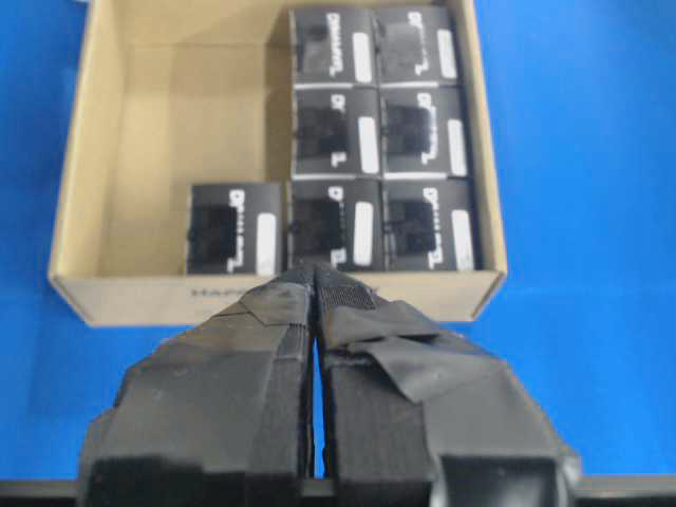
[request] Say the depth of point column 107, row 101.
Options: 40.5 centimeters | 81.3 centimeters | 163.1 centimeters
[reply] 40.5 centimeters
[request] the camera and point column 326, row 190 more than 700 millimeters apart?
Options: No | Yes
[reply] No
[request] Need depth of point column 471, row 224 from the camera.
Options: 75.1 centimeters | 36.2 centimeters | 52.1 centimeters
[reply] 36.2 centimeters
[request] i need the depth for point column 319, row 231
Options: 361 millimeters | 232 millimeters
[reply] 361 millimeters
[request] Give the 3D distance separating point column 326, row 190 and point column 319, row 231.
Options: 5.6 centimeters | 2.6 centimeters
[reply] 2.6 centimeters
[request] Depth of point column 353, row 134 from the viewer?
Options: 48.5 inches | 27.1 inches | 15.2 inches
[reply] 15.2 inches
